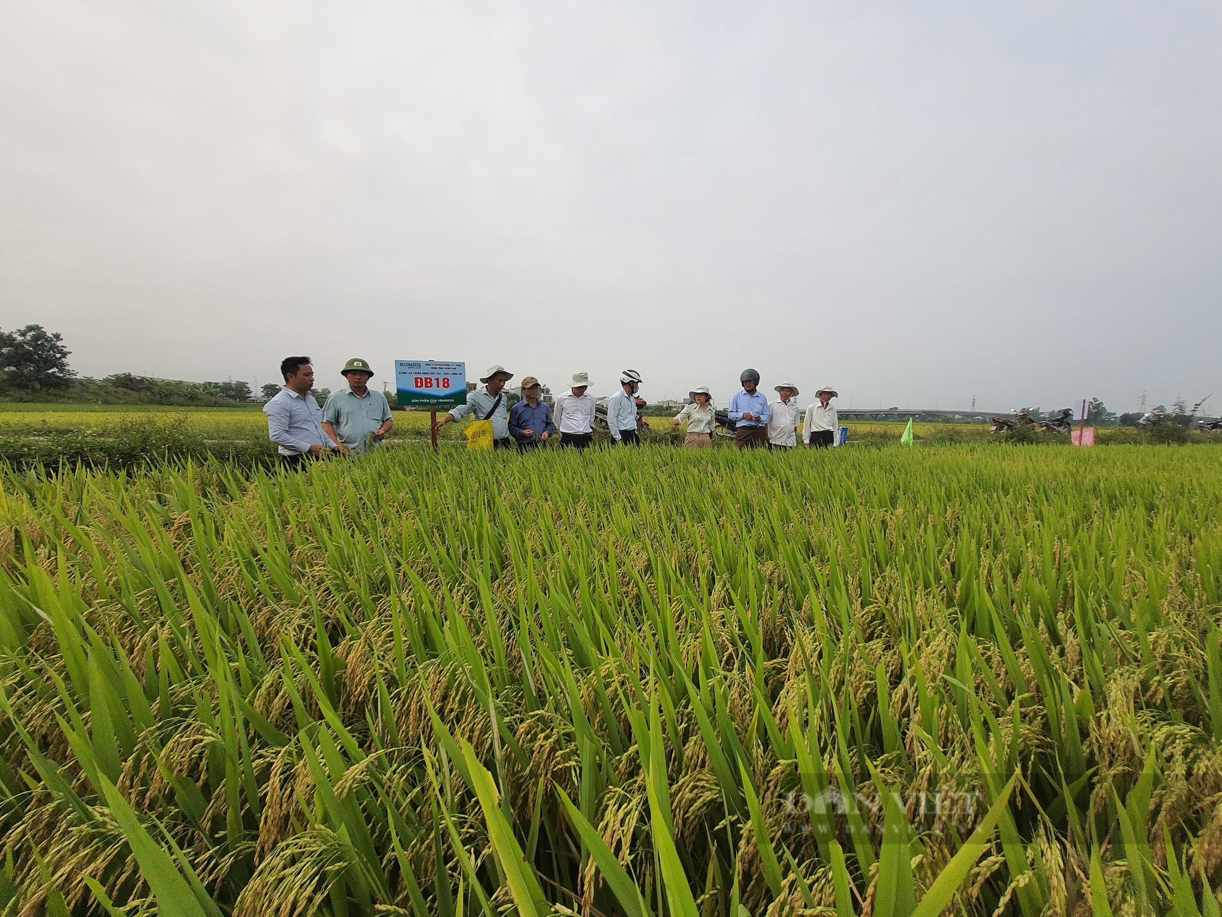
* **the man in blue striped shirt at pixel <297, 417> z distance from camera (feet):** 16
